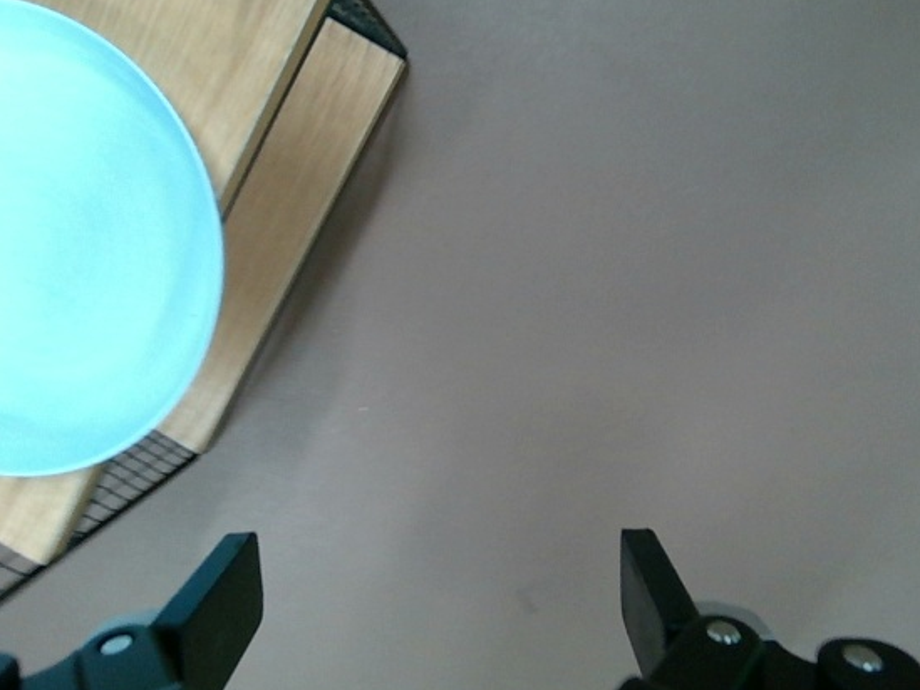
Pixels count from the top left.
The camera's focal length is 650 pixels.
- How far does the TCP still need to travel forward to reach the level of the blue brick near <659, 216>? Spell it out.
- not in this picture
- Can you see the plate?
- yes
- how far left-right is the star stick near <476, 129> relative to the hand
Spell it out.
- not in the image
